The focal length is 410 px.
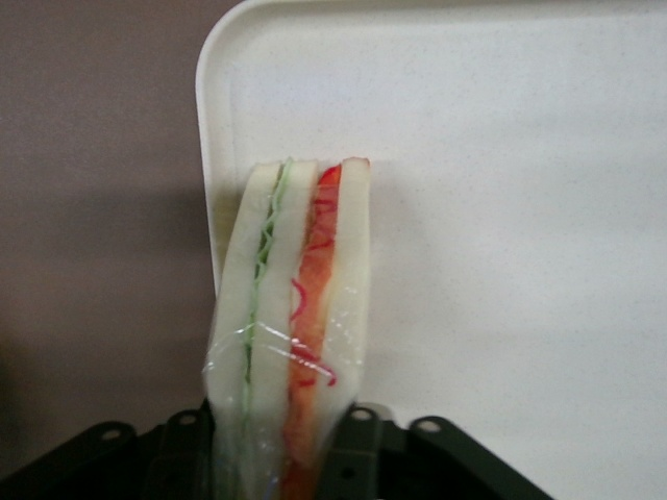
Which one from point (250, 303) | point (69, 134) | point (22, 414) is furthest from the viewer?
point (22, 414)

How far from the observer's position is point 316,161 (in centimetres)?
16.8

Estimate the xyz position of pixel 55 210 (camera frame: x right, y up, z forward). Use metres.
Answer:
(-0.136, 0.022, 0.195)

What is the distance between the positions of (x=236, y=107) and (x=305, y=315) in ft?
0.329

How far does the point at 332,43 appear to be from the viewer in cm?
16.6

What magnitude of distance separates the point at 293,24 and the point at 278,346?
129 millimetres

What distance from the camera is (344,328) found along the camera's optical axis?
12.9cm

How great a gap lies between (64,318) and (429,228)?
191 millimetres

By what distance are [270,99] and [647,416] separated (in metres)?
0.231

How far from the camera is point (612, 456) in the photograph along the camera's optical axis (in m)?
0.201

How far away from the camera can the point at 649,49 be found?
0.158 meters

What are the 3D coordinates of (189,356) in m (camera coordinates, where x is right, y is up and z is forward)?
(-0.076, -0.052, 0.209)

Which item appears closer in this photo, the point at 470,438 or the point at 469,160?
the point at 470,438

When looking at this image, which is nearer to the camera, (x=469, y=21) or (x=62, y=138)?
(x=469, y=21)

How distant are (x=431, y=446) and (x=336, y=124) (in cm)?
12.9

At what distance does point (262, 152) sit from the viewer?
17.9 centimetres

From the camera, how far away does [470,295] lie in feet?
0.613

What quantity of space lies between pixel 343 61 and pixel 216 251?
100 millimetres

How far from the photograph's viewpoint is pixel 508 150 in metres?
0.171

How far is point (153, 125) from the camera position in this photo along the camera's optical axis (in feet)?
0.595

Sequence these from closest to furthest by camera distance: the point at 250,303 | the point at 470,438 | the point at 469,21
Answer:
the point at 470,438
the point at 250,303
the point at 469,21

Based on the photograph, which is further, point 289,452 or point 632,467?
point 632,467

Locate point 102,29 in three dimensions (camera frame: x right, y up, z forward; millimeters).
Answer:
(-101, 97, 173)
